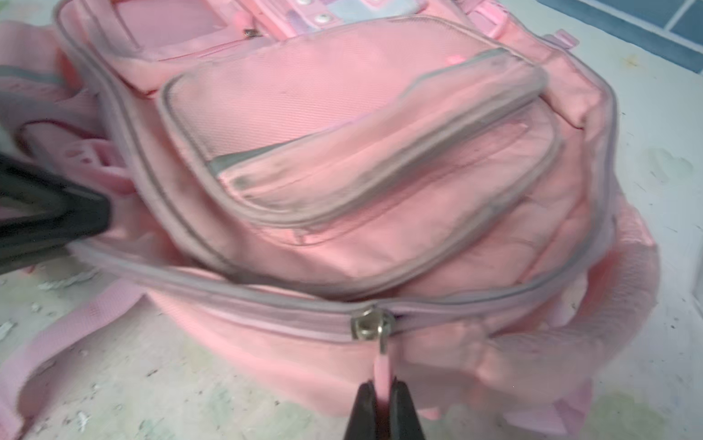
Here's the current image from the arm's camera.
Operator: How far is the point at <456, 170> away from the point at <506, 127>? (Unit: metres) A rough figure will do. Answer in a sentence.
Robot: Measured in 3D, the distance from the point at <456, 170> to the point at <506, 127> is 0.04 metres.
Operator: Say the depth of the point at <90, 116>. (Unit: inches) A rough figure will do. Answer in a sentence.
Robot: The z-distance from the camera to the point at <90, 116> is 7 inches.
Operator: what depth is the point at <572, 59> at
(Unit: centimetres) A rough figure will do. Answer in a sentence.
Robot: The point at <572, 59> lies at roughly 20 centimetres from the camera.
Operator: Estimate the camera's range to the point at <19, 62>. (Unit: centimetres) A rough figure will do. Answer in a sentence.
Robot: The camera is separated from the point at <19, 62> by 19 centimetres.
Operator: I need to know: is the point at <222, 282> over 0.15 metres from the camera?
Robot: No
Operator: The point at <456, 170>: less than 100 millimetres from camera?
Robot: No
